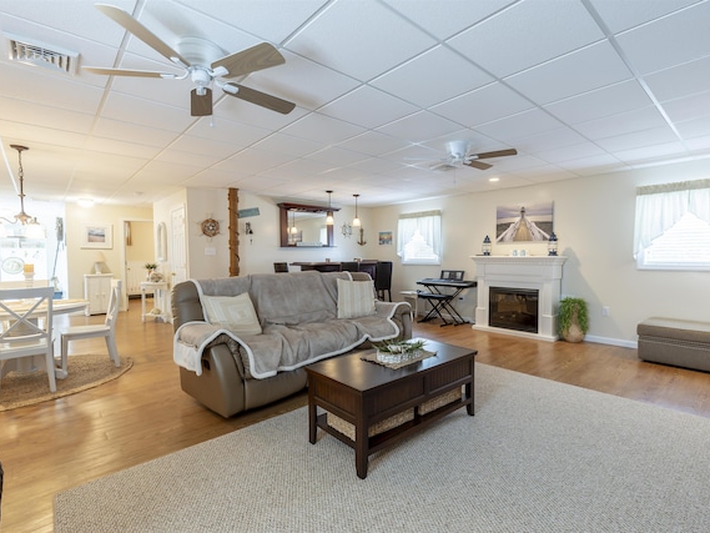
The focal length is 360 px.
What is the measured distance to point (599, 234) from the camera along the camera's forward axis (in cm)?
475

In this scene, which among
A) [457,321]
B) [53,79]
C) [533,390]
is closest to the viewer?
[53,79]

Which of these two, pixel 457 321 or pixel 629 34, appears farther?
pixel 457 321

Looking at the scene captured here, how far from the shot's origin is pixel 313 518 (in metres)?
1.65

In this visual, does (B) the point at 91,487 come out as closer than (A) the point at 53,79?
Yes

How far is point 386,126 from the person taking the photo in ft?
9.99

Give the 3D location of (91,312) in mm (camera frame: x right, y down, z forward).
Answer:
(-5350, 942, 7651)

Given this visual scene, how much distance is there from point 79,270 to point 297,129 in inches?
278

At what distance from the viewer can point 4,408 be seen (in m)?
2.92

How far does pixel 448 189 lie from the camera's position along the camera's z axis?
586 centimetres

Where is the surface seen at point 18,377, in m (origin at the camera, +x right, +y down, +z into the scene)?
(-3.24, 1.07, 3.65)

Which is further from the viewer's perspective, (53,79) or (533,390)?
(533,390)

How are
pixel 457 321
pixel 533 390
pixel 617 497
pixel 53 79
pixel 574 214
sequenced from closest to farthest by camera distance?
pixel 617 497, pixel 53 79, pixel 533 390, pixel 574 214, pixel 457 321

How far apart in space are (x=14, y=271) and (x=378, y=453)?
9.89 meters

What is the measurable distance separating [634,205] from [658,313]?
1.39 m

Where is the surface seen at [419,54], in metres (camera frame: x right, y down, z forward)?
(0.36, -1.15, 1.94)

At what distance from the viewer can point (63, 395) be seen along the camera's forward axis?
3.18 meters

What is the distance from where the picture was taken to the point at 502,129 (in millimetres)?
3048

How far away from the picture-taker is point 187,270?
19.5ft

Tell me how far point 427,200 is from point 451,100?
14.7 ft

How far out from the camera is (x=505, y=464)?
200 cm

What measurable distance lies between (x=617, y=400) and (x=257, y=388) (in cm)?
287

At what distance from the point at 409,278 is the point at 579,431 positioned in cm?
509
